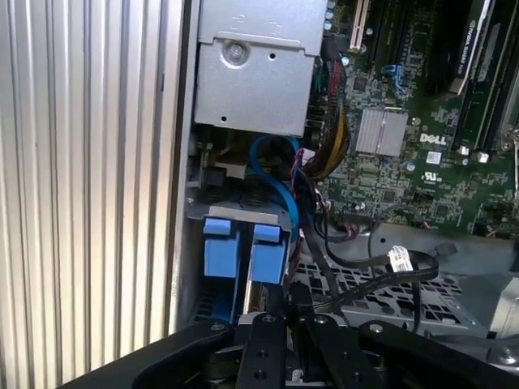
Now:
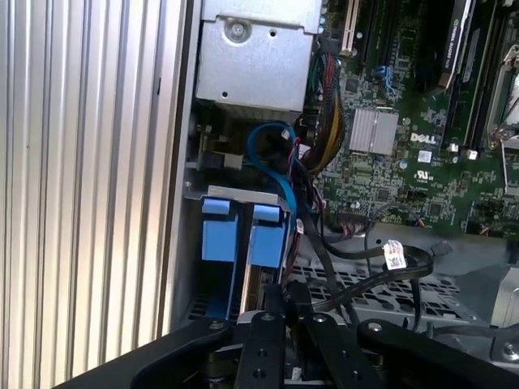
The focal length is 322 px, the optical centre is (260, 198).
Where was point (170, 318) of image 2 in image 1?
[175, 329]
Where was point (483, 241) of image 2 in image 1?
[490, 242]
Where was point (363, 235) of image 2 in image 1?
[368, 234]
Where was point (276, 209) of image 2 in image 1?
[277, 229]
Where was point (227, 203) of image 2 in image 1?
[228, 222]
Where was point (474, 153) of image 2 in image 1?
[485, 156]
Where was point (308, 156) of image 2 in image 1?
[312, 163]
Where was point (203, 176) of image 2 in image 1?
[205, 189]
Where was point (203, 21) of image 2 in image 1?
[200, 43]
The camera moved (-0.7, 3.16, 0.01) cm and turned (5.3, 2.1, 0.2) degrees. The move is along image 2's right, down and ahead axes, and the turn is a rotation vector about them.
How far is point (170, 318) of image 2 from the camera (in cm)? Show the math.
In image 1: (175, 329)
Lens distortion: small
Corrected for the turn = (175, 329) rotated by (-5.3, -2.1, -0.2) degrees = (159, 367)
Parallax in y = 367 - 318 = 49 px
Pixels from centre = 367 - 198 = 169 px
Depth = (focal length × move down - pixels from centre × move ahead) / parallax = (322 × 3.16 - 169 × 0.01) / 49 = (1017.52 - 1.69) / 49 = 1015.83 / 49 = 20.7 cm
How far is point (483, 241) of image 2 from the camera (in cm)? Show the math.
In image 1: (490, 242)
Lens distortion: small
Corrected for the turn = (490, 242) rotated by (-5.3, -2.1, -0.2) degrees = (476, 271)
Parallax in y = 271 - 241 = 30 px
Pixels from centre = 271 - 198 = 73 px
Depth = (focal length × move down - pixels from centre × move ahead) / parallax = (322 × 3.16 - 73 × 0.01) / 30 = (1017.52 - 0.73) / 30 = 1016.79 / 30 = 33.9 cm
